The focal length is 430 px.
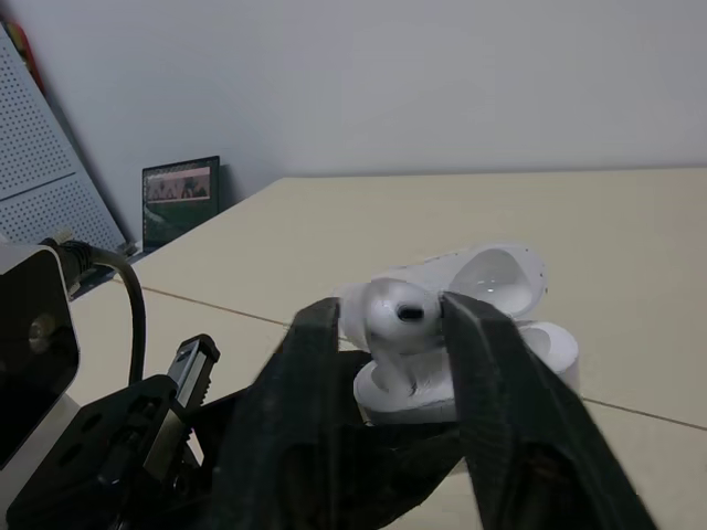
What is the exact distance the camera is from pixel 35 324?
10.2 centimetres

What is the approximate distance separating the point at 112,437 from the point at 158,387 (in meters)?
0.02

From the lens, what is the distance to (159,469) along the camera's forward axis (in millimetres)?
107

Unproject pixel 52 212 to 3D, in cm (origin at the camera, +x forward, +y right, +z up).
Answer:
(117.5, -82.1, 15.2)

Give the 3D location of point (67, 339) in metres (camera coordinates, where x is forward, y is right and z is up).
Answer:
(0.113, -0.075, -0.019)

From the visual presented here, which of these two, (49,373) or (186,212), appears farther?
(186,212)

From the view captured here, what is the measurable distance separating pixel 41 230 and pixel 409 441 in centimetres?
137.1

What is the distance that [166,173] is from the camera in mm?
1034

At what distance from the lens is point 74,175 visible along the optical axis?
3.961 feet

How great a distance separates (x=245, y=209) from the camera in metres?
0.78

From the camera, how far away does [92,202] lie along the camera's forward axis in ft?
4.09

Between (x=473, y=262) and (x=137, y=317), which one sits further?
(x=137, y=317)

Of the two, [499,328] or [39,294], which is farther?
[39,294]

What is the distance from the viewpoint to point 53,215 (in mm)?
1178

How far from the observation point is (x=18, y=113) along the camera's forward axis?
3.599ft

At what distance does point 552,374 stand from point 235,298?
462mm

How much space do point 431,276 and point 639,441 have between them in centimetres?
21.7

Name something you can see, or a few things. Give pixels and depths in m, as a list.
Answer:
- earbud (398,317): 0.096 m
